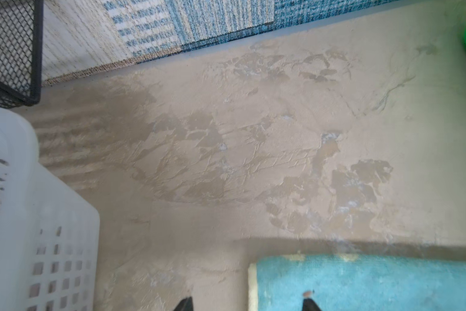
> From the jaws, how far left or right is the white basket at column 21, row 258? Use a full sentence.
Centering the tool tip on the white basket calls for a sideways translation of 4.0 inches left.
> How far ahead of your fingertips is the teal towel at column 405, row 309, counting only the way the gripper faces? Use a full sentence.
To be level with the teal towel, the gripper must still advance 1.4 inches.
> Test item: indicate whether the teal towel is located left or right of the gripper. Use a full sentence.
With respect to the fingers, the teal towel is located on the right.
> To aim straight at the teal towel, how far up or down in the end effector's frame should the gripper travel? Use a full sentence.
To line the gripper up with the teal towel in its own frame, it must move 2.9 inches down.
